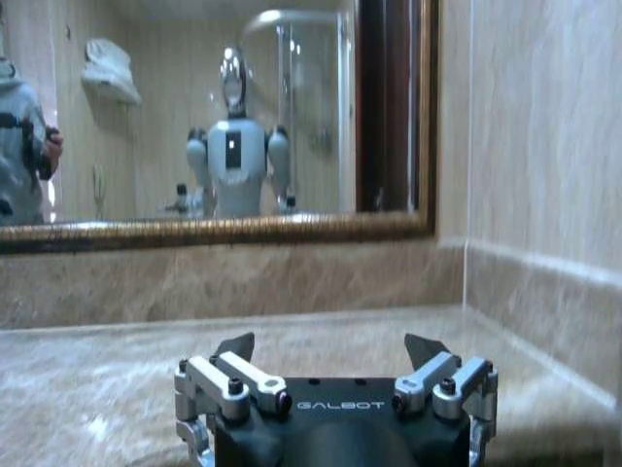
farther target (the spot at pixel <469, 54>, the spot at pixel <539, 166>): The spot at pixel <469, 54>
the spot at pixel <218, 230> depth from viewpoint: 71.2cm
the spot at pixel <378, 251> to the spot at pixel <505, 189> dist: 28.2cm
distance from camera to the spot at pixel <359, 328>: 68.5cm
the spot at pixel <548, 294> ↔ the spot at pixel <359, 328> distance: 34.4cm
